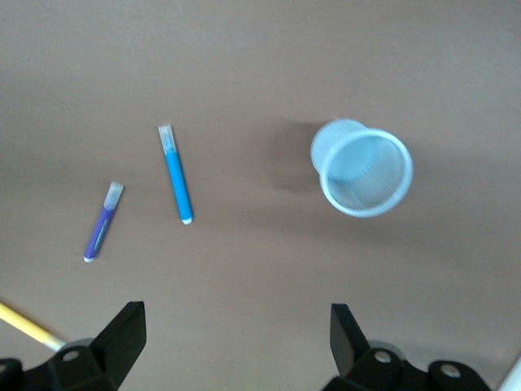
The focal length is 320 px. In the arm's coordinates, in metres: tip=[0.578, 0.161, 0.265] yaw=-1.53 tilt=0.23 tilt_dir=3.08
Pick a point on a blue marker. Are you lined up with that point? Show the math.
Blue marker: pixel (176, 183)
Spot straight below the gripper: (256, 173)
Offset right in the image ≈ -0.105 m
Offset up in the image ≈ -0.011 m
Image right, in the arm's axes = (cos(yaw), sin(yaw)) = (cos(-1.53), sin(-1.53)) = (0.041, -0.999)
Image up, in the arm's axes = (-sin(yaw), cos(yaw)) = (0.999, 0.041)
Move = offset right × image right + offset up × image up = -0.105 × (0.041, -0.999) + (-0.011) × (0.999, 0.041) = (-0.015, 0.104) m
Goal = tip + move = (0.578, 0.161) + (-0.015, 0.104) = (0.563, 0.265) m
Length of the move = √((-0.015)² + 0.104²) = 0.105 m
Lined up (within 0.02 m)? 0.105 ≥ 0.02, so no
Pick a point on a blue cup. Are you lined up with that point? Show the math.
Blue cup: pixel (362, 166)
Spot straight below the gripper: (256, 173)
Offset right in the image ≈ 0.137 m
Offset up in the image ≈ 0.009 m
Image right, in the arm's axes = (cos(yaw), sin(yaw)) = (cos(-1.53), sin(-1.53)) = (0.041, -0.999)
Image up, in the arm's axes = (-sin(yaw), cos(yaw)) = (0.999, 0.041)
Move = offset right × image right + offset up × image up = 0.137 × (0.041, -0.999) + 0.009 × (0.999, 0.041) = (0.015, -0.136) m
Goal = tip + move = (0.578, 0.161) + (0.015, -0.136) = (0.593, 0.025) m
Length of the move = √(0.015² + (-0.136)²) = 0.137 m
Lined up (within 0.02 m)? 0.137 ≥ 0.02, so no
